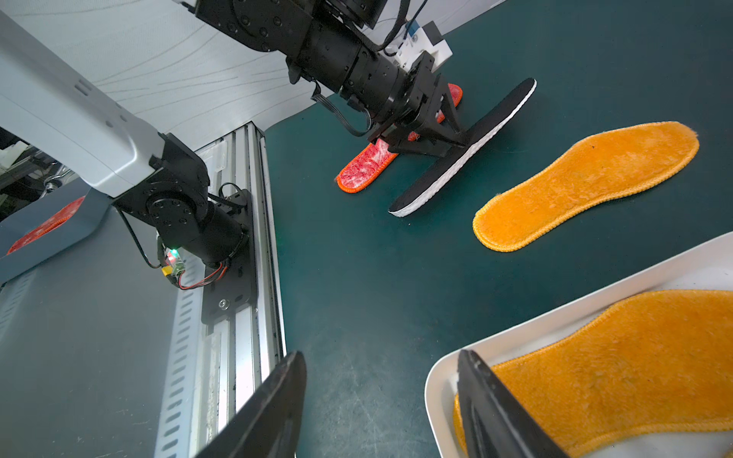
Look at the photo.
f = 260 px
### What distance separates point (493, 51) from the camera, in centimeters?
Approx. 47.4 centimeters.

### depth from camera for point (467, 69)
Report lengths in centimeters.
Approx. 46.5 centimeters.

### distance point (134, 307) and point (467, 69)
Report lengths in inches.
Approx. 26.0 inches.

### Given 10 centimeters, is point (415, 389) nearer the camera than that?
No.

